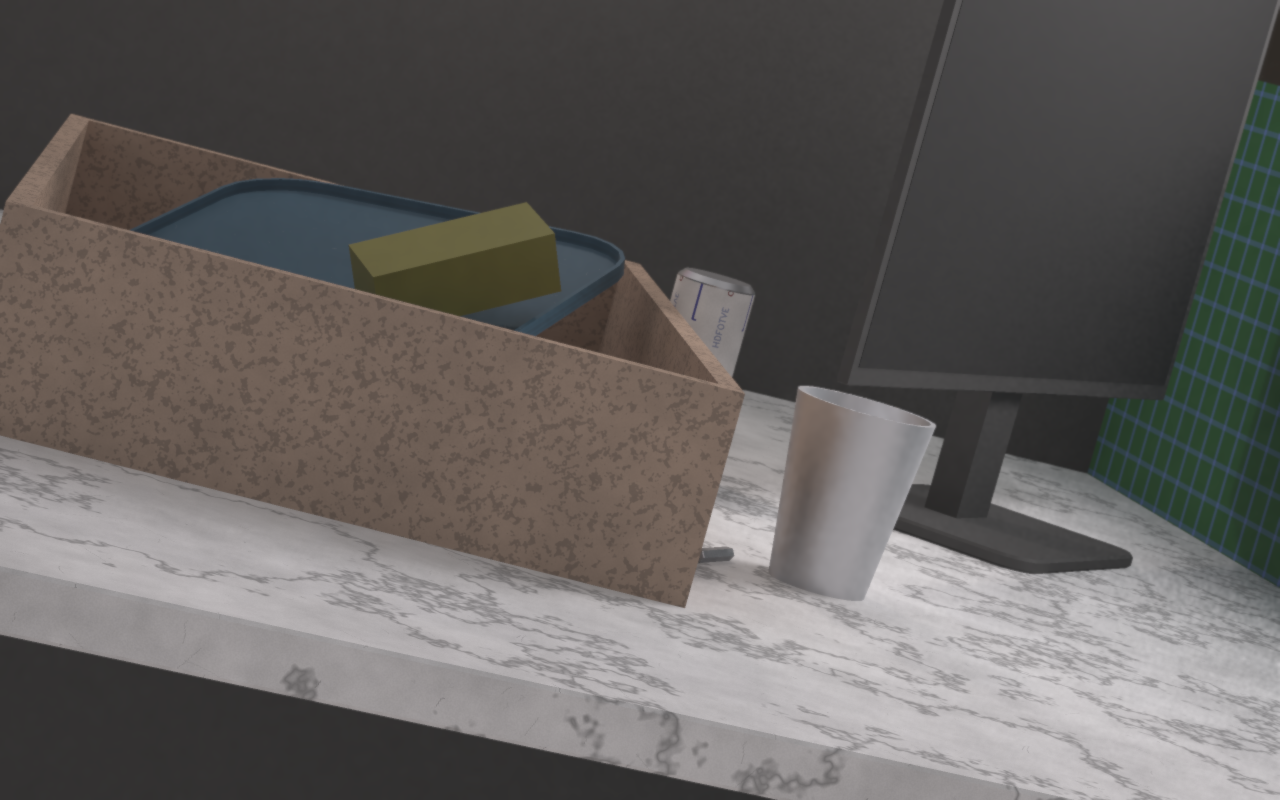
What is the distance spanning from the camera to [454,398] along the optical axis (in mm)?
1979

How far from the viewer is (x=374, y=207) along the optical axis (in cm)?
244.7

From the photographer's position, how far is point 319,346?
1968 mm

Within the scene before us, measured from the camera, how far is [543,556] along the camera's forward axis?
2.00 m

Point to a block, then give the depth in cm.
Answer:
[462, 262], 219.5 cm

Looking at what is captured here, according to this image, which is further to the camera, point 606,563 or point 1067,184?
point 1067,184

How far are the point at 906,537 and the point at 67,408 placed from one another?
72.5 centimetres

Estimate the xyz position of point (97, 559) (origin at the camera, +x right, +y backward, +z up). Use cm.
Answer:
(-24.8, -171.8, -7.3)

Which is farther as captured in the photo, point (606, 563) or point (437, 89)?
point (437, 89)

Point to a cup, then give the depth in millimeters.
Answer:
[843,490], 2158 millimeters

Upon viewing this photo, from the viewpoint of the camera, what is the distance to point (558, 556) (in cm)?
199.7

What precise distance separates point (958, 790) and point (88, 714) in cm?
137.8

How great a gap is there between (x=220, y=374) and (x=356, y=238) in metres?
0.42

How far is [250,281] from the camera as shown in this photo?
1.96 metres

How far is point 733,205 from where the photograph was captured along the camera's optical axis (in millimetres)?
3054

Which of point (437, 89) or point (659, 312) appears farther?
point (437, 89)

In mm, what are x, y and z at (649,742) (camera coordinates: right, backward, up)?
(4, -1729, -158)

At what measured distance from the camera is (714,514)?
2.37 m
